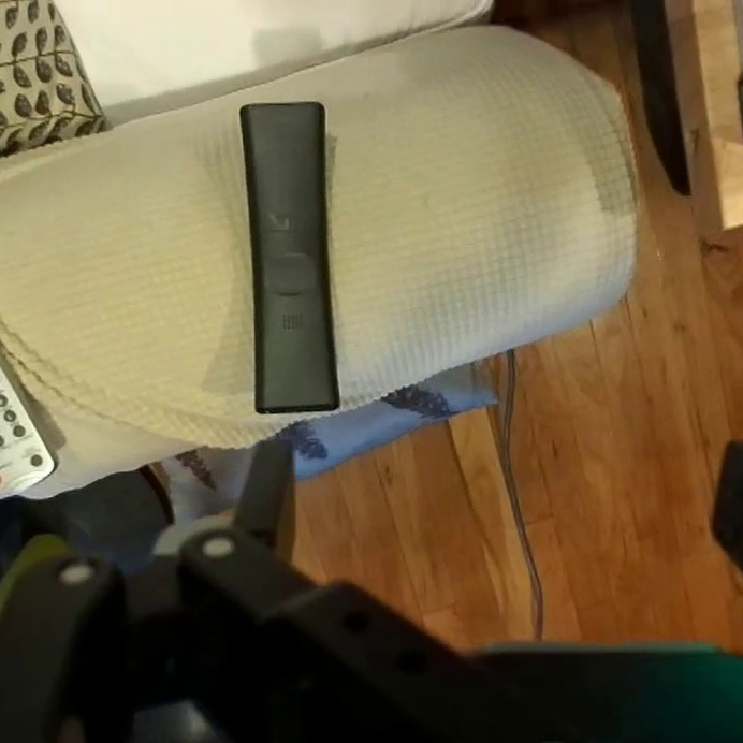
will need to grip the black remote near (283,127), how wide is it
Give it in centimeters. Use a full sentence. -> The physical width of the black remote near (283,127) comes out to 4.6 cm.
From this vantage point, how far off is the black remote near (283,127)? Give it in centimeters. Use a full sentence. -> The black remote near (283,127) appears at a camera distance of 47.8 cm.
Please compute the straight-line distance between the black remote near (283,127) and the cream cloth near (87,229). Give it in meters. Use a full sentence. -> In the real scene, the black remote near (283,127) and the cream cloth near (87,229) are separated by 0.141 m, point to point.
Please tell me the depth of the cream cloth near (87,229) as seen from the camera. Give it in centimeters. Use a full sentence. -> The cream cloth near (87,229) sits 50.1 cm from the camera.
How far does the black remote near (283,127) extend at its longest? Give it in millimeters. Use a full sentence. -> End to end, the black remote near (283,127) spans about 187 mm.
